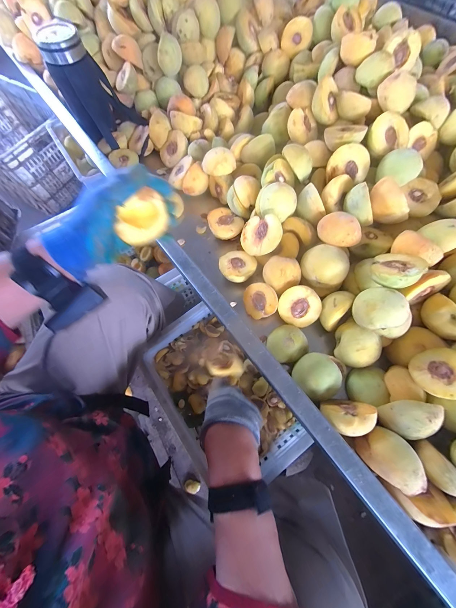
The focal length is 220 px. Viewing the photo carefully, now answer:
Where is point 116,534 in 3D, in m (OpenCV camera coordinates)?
(-0.101, 0.209, 0.203)

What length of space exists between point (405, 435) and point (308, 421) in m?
0.119

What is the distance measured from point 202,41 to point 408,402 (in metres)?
0.833

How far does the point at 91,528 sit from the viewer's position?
18.4 centimetres

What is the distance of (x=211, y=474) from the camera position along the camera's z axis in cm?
25.0

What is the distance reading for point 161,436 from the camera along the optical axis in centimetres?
65.4

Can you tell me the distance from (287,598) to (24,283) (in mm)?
392

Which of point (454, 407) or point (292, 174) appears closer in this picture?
point (454, 407)

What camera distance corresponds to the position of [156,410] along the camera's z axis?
2.243 feet

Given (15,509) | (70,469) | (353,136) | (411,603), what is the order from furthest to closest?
(411,603), (353,136), (70,469), (15,509)

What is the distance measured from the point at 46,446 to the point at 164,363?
334mm

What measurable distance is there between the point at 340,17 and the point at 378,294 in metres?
0.602

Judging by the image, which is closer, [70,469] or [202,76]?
[70,469]

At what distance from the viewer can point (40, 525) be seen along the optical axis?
0.171 metres

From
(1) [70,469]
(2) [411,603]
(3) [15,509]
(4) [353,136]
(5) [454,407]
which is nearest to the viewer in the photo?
(3) [15,509]

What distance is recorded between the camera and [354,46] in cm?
40.7

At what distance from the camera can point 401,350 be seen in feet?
1.015

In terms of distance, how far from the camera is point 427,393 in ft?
0.917

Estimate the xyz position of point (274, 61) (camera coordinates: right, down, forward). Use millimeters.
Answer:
(107, -559, 518)

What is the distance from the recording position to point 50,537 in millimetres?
170

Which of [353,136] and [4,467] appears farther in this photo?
[353,136]

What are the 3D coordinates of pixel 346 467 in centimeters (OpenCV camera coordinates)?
(13.5, 18.6, 25.5)

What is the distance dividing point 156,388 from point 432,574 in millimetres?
433
